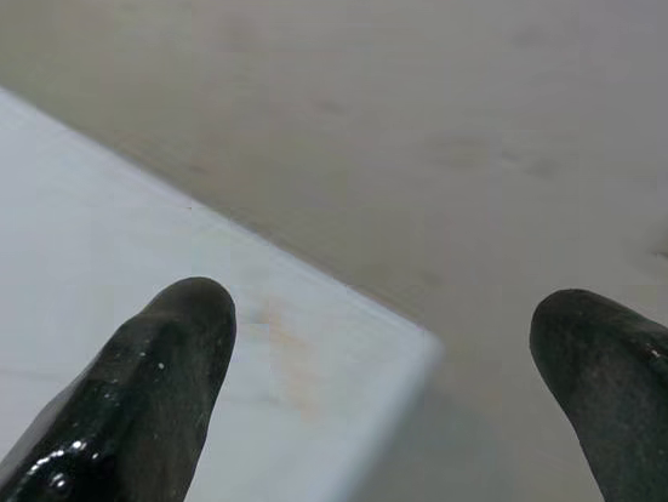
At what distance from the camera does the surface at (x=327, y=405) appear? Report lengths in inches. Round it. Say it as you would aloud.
thirteen inches
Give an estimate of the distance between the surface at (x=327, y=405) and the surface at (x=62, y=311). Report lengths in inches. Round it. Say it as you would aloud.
seven inches
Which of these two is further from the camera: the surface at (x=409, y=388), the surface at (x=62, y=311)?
the surface at (x=409, y=388)
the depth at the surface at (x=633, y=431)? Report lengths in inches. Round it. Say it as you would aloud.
three inches
